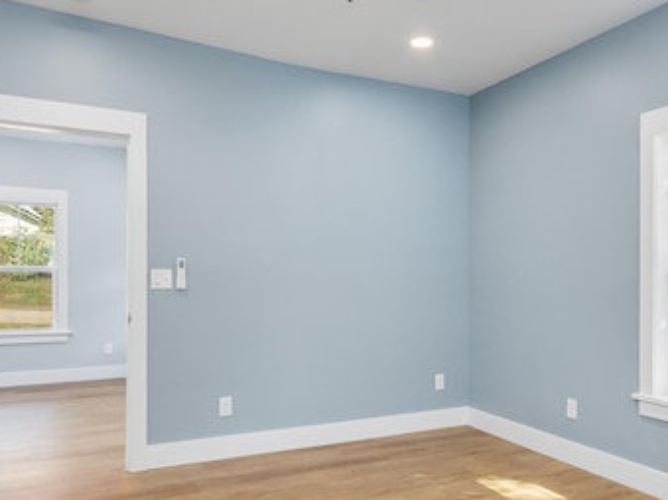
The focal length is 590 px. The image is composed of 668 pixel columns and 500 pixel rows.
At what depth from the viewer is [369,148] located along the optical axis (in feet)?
14.9

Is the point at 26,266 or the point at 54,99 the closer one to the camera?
the point at 54,99

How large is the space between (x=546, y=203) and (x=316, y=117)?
1774mm

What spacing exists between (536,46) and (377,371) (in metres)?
2.58

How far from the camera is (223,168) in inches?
163

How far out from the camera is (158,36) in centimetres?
401

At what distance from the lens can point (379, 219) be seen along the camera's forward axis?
456 cm

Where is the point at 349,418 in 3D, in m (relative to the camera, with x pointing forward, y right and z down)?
(4.39, 0.14, 1.27)

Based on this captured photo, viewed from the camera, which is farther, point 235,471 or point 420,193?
point 420,193

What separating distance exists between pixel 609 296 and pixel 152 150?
301 cm

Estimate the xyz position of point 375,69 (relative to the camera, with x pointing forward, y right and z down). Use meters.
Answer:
(4.38, 0.33, -1.31)

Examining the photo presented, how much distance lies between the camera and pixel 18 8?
3683mm

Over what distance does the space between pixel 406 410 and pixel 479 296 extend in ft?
3.56

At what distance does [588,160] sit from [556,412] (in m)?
1.69

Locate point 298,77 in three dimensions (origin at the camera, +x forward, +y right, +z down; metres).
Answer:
(4.36, -0.23, -1.23)

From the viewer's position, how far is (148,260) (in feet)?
12.8

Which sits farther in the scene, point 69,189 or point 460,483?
point 69,189

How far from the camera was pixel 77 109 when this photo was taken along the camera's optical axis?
3795 millimetres

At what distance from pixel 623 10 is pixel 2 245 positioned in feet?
22.2

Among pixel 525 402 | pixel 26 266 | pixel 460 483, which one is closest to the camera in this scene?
pixel 460 483

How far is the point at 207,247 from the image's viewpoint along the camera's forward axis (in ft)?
13.4

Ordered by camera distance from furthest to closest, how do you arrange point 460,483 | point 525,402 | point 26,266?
point 26,266 → point 525,402 → point 460,483

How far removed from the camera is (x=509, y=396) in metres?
4.26
